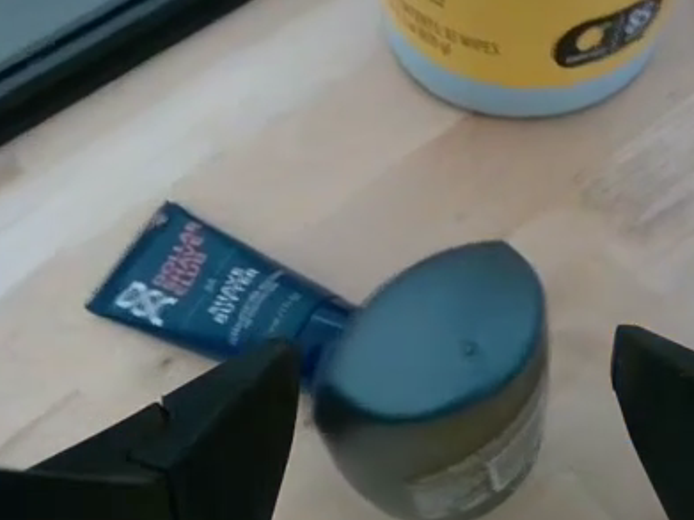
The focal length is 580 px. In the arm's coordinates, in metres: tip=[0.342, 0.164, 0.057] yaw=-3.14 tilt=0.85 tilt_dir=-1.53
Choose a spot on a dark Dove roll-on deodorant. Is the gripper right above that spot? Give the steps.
Dark Dove roll-on deodorant: at (428, 389)
Where the gripper would land: (453, 348)
Error right in the picture ≈ -0.005 m
Error up in the picture ≈ -0.010 m
Picture right, in the arm's axes = (cos(yaw), sin(yaw)) = (cos(-3.14), sin(-3.14)) = (-1.000, -0.002)
Picture up, in the arm's axes = (-sin(yaw), cos(yaw)) = (0.002, -1.000)
Move = error right × picture right + error up × picture up = -0.005 × (-1.000, -0.002) + (-0.010) × (0.002, -1.000) = (0.005, 0.010) m
New position = tip + move = (0.342, 0.164) + (0.005, 0.010) = (0.347, 0.174) m
Length of the move = √(0.005² + 0.010²) = 0.011 m
Lined up (within 0.02 m)? 0.011 < 0.02, so yes
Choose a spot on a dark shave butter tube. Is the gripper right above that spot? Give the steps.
Dark shave butter tube: at (196, 288)
Where the gripper would land: (453, 348)
Error right in the picture ≈ -0.074 m
Error up in the picture ≈ 0.037 m
Picture right, in the arm's axes = (cos(yaw), sin(yaw)) = (cos(-3.14), sin(-3.14)) = (-1.000, -0.002)
Picture up, in the arm's axes = (-sin(yaw), cos(yaw)) = (0.002, -1.000)
Move = error right × picture right + error up × picture up = -0.074 × (-1.000, -0.002) + 0.037 × (0.002, -1.000) = (0.074, -0.037) m
New position = tip + move = (0.342, 0.164) + (0.074, -0.037) = (0.416, 0.127) m
Length of the move = √(0.074² + (-0.037)²) = 0.083 m
Lined up (within 0.02 m)? 0.083 ≥ 0.02, so no
